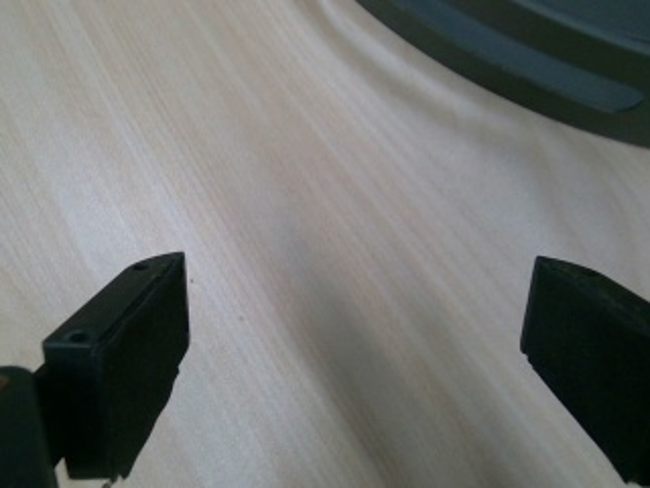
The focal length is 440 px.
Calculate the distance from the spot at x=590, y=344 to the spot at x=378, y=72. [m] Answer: 0.113 metres
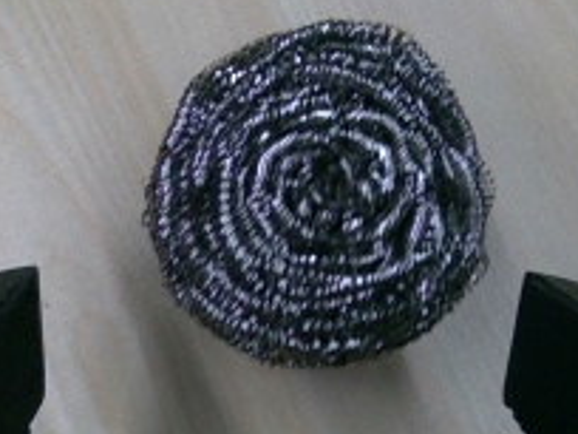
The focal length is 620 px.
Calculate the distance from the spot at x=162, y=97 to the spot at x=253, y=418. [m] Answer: 0.073 metres
